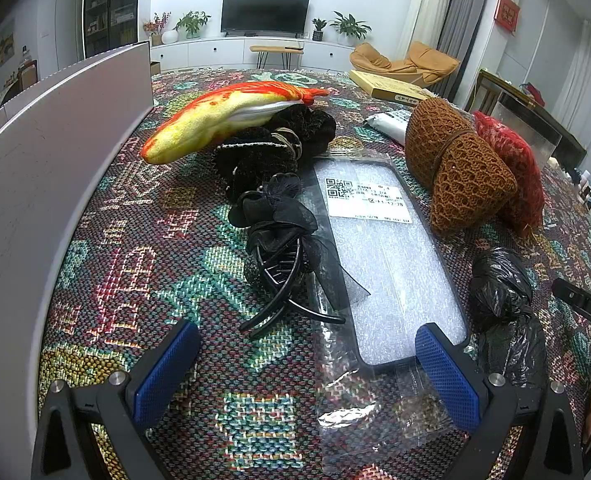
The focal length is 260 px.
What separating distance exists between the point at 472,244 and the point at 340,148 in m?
0.159

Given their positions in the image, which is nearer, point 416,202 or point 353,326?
point 353,326

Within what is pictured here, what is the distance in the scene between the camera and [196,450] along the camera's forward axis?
0.259ft

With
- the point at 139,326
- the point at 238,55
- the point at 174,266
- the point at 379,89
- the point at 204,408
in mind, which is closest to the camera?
the point at 204,408

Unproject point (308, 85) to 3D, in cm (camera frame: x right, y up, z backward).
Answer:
(2.1, 28.0, -40.3)

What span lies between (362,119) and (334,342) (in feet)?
0.996

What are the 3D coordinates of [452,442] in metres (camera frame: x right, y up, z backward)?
(0.084, -0.108, -0.085)

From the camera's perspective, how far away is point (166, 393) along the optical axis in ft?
0.232

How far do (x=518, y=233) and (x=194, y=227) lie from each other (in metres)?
0.320

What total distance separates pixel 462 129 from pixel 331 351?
19.4 cm

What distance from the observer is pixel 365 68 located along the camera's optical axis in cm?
168.0

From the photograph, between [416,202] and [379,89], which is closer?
[416,202]

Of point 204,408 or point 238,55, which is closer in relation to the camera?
point 204,408

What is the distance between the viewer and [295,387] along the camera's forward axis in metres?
0.106

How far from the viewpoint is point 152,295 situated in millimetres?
127

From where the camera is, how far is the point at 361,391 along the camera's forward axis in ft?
0.349

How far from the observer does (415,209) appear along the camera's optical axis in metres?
0.189

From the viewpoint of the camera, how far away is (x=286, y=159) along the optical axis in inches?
6.50

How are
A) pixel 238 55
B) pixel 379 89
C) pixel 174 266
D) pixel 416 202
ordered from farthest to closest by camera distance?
pixel 238 55, pixel 379 89, pixel 416 202, pixel 174 266

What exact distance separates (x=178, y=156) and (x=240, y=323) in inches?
4.60

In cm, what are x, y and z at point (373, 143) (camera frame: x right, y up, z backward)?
(8.9, 11.3, -27.3)

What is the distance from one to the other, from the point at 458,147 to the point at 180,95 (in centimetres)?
39.0

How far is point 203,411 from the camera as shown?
0.303 feet
